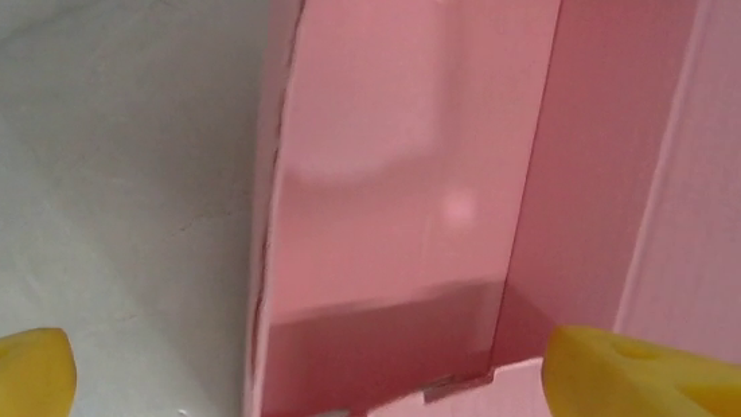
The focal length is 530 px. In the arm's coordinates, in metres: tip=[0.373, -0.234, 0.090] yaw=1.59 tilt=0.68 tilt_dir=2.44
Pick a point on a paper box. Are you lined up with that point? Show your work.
Paper box: at (486, 76)
Where the gripper would land if lowered straight down: (195, 288)
Error right in the picture ≈ 0.086 m
Error up in the picture ≈ 0.063 m
Picture right, in the arm's axes = (cos(yaw), sin(yaw)) = (cos(1.59), sin(1.59)) = (-0.019, 1.000)
Picture up, in the arm's axes = (-sin(yaw), cos(yaw)) = (-1.000, -0.019)
Move = error right × picture right + error up × picture up = 0.086 × (-0.019, 1.000) + 0.063 × (-1.000, -0.019) = (-0.065, 0.085) m
New position = tip + move = (0.373, -0.234) + (-0.065, 0.085) = (0.308, -0.149) m
Distance to move = √((-0.065)² + 0.085²) = 0.107 m
Lined up (within 0.02 m)? 0.107 ≥ 0.02, so no
